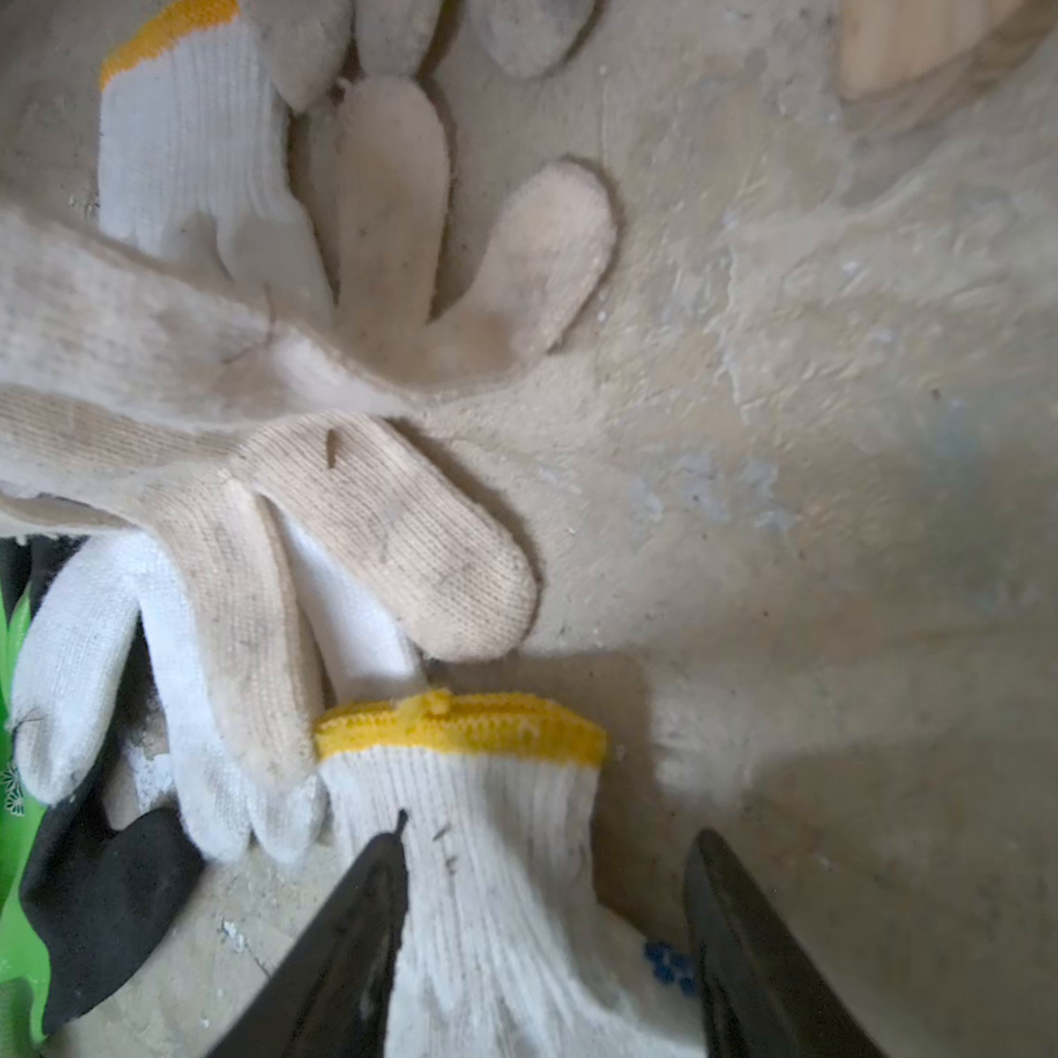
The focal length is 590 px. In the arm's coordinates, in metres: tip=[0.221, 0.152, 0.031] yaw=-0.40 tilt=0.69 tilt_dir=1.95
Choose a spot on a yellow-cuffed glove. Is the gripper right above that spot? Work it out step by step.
Yellow-cuffed glove: at (485, 823)
Spot straight below the gripper: (560, 848)
Error right in the image ~ -0.013 m
Error up in the image ~ 0.002 m
Image right, in the arm's axes = (cos(yaw), sin(yaw)) = (cos(-0.40), sin(-0.40)) = (0.921, -0.389)
Image up, in the arm's axes = (-sin(yaw), cos(yaw)) = (0.389, 0.921)
Move = error right * image right + error up * image up = -0.013 * (0.921, -0.389) + 0.002 * (0.389, 0.921) = (-0.011, 0.007) m
New position = tip + move = (0.221, 0.152) + (-0.011, 0.007) = (0.210, 0.159) m
Length of the move = sqrt((-0.011)**2 + 0.007**2) = 0.013 m
Lined up (within 0.02 m)? 0.013 < 0.02, so yes
